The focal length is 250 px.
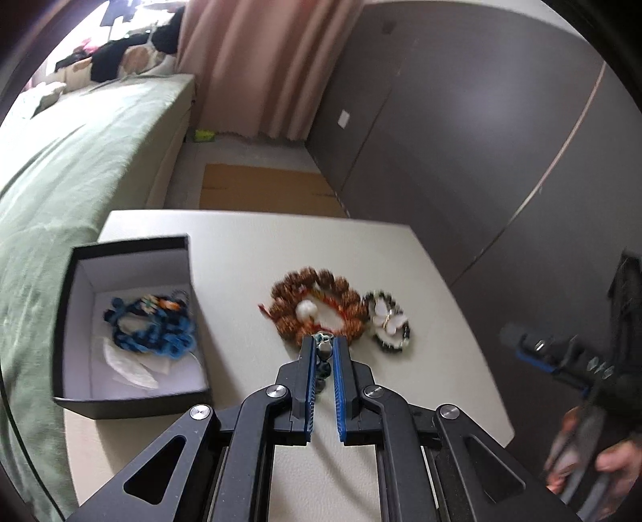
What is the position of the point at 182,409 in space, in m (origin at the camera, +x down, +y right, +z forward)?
(0.078, -0.084, 0.115)

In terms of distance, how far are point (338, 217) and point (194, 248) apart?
3.078 ft

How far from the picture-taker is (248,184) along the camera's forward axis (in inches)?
41.38

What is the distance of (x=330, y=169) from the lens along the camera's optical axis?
48.85 inches

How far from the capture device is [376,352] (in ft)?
0.721

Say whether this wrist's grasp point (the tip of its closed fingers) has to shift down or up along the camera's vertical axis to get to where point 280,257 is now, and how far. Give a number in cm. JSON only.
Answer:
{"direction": "up", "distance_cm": 5.7}

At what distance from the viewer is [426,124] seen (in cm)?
66.3

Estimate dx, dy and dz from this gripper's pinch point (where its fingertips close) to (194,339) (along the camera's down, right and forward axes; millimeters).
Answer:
(7, -90, 23)

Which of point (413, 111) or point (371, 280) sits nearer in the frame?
point (371, 280)

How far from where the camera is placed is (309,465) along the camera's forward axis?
0.139 m

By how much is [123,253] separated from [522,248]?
0.702m

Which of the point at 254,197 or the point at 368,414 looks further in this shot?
the point at 254,197

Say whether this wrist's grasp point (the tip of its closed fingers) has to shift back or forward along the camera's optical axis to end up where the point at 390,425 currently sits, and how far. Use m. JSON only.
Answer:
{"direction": "back", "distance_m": 0.073}

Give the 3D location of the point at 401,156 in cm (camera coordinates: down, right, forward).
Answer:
(-44.7, 28.6, 79.2)

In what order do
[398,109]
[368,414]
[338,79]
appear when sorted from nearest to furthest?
[368,414]
[398,109]
[338,79]

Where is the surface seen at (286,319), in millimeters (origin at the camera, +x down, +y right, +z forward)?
(33, -29, 194)

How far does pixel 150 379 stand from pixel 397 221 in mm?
864

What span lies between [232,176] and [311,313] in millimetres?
1087

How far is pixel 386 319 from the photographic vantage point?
24.5cm

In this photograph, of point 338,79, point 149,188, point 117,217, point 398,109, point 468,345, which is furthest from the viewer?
point 338,79

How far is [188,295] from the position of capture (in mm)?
186

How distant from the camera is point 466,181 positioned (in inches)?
22.66

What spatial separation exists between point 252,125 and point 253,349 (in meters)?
1.478

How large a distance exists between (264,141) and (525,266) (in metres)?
1.541

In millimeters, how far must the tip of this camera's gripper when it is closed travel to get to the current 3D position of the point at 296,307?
79

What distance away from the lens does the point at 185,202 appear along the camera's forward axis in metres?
0.849
